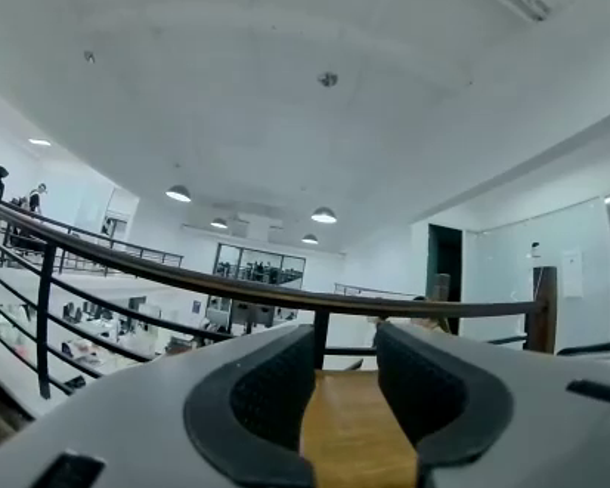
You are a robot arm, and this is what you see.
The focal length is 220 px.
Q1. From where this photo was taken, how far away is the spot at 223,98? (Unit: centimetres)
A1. 286.8 cm

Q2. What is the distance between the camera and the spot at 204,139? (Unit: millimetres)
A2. 3807 mm

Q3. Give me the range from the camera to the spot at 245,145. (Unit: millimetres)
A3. 3875 mm

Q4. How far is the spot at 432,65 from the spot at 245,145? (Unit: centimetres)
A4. 326.5 cm

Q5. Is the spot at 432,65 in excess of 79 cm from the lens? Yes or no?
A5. yes

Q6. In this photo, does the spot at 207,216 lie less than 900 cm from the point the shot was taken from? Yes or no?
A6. yes

